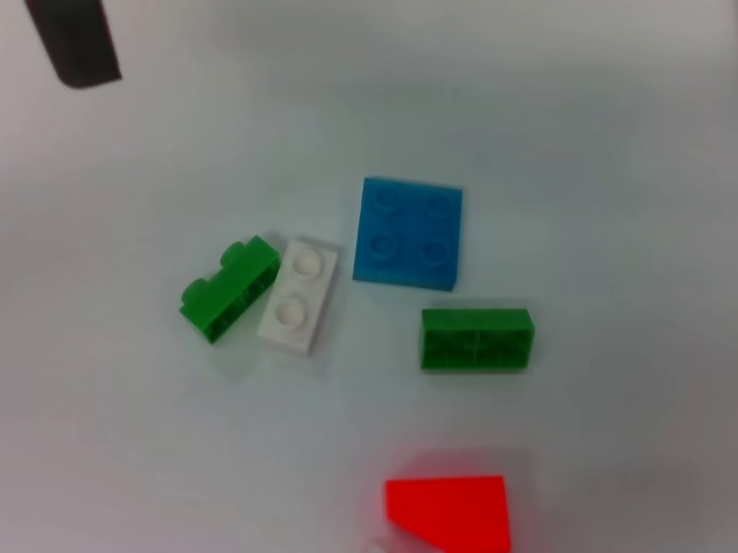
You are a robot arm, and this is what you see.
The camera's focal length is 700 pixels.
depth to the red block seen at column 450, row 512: 18.3cm
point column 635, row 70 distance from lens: 24.9cm
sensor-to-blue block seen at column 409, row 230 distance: 21.4cm
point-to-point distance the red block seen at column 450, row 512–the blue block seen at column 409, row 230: 8.2cm
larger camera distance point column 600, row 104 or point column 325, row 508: point column 600, row 104
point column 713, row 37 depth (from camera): 25.6cm
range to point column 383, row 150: 23.4cm
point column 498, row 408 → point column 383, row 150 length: 9.2cm
